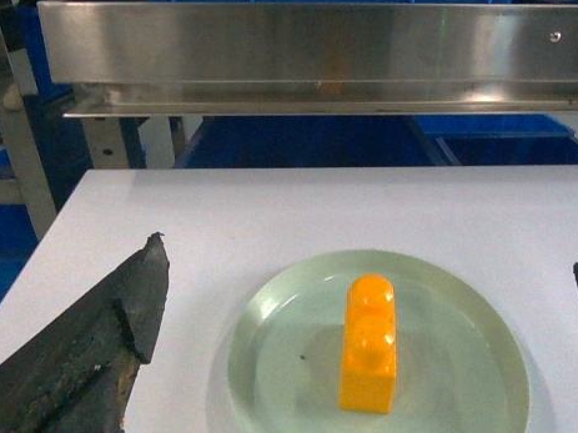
(1) How far is the green plate at 477,393 from the end of the gripper fingers?
Solution: That's about 10.0 inches.
